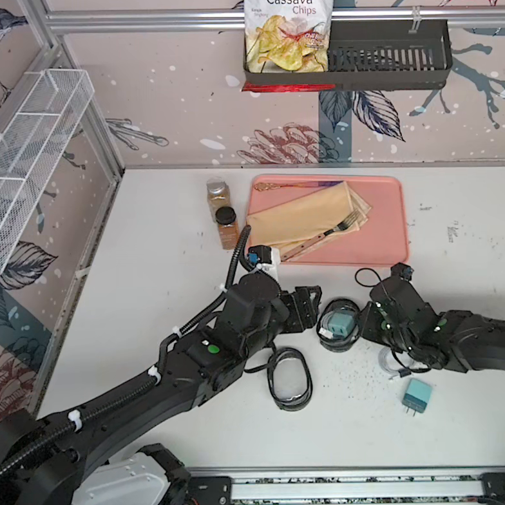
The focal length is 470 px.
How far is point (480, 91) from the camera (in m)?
1.12
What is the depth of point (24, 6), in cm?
89.8
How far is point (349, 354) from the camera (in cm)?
90.3
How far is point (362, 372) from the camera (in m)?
0.88
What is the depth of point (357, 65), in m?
1.07
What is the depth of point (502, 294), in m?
0.99
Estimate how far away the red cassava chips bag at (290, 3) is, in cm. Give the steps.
Actual size ≈ 17.5 cm
Endpoints: (242, 3), (337, 3)
Size in the image = 337 − 242 = 95 px
Distance = focal length × actual size / size in the image = 470 × 17.5 / 95 = 86.6 cm
